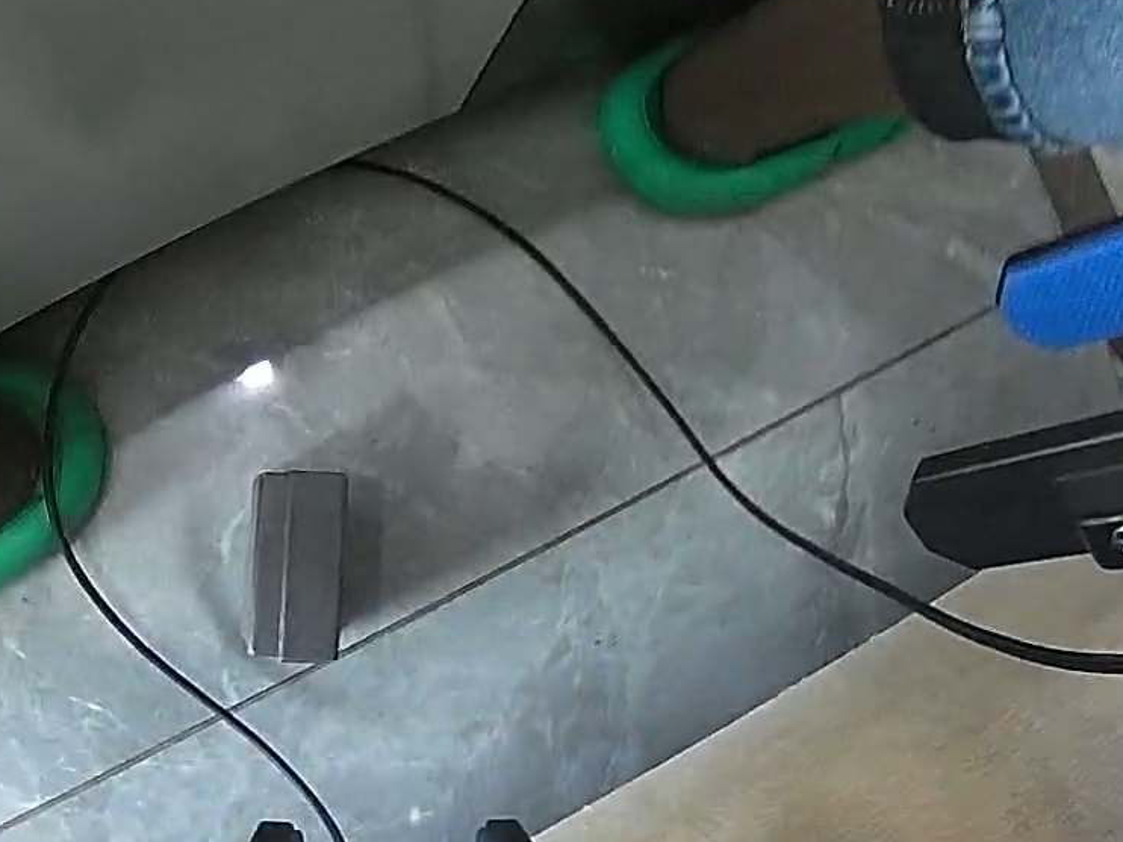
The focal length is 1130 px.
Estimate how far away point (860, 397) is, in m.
0.55
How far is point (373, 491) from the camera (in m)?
0.53
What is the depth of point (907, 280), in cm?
55.5
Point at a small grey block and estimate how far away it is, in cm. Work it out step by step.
Pixel: (295, 564)
Edge pixels: (295, 667), (301, 470)
Size in the image = √((301 − 295)² + (667 − 470)²) = 197 px
True size ≈ 8.6 cm
Distance from the camera = focal length × true size ÷ size in the image = 1130 × 8.6 ÷ 197 = 49.3 cm
